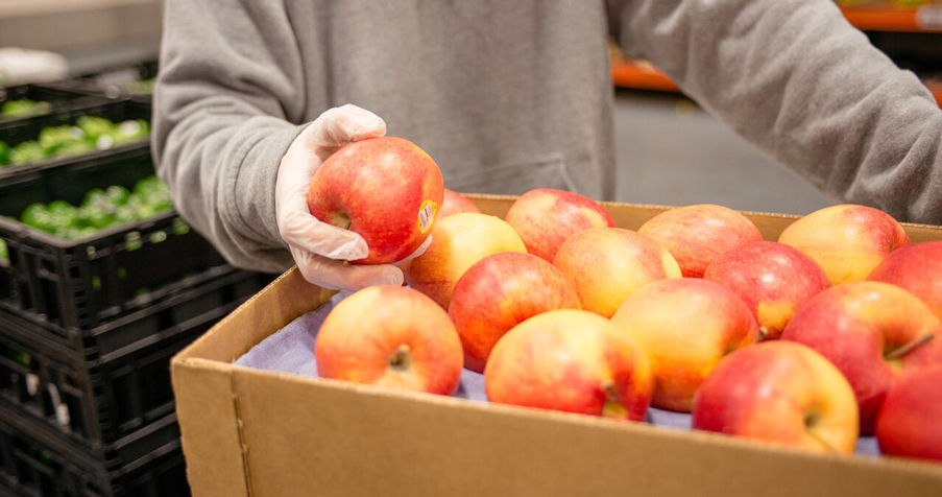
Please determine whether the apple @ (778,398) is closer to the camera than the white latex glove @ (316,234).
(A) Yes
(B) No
(A)
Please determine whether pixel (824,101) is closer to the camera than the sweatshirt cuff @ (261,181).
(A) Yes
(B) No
(B)
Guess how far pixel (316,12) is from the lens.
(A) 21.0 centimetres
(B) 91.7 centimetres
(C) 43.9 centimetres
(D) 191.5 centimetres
(B)
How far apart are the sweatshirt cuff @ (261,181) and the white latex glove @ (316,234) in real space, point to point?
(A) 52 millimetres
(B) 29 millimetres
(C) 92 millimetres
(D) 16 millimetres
(C)
